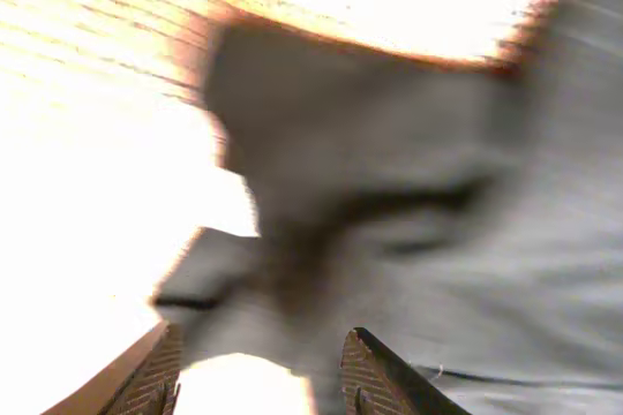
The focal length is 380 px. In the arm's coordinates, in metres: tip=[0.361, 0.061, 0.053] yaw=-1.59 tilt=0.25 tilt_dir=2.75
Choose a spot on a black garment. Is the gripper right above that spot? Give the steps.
Black garment: at (445, 209)
Spot straight below the gripper: (277, 197)
Offset right in the picture ≈ 0.062 m
Offset up in the picture ≈ 0.000 m
Picture right, in the arm's axes = (cos(yaw), sin(yaw)) = (cos(-1.59), sin(-1.59)) = (-0.019, -1.000)
Picture up, in the arm's axes = (-sin(yaw), cos(yaw)) = (1.000, -0.019)
Move = offset right × picture right + offset up × picture up = 0.062 × (-0.019, -1.000) + 0.000 × (1.000, -0.019) = (-0.001, -0.062) m
Target = tip + move = (0.361, 0.061) + (-0.001, -0.062) = (0.360, -0.001) m
Distance to move = √((-0.001)² + (-0.062)²) = 0.062 m
Lined up (within 0.02 m)? 0.062 ≥ 0.02, so no
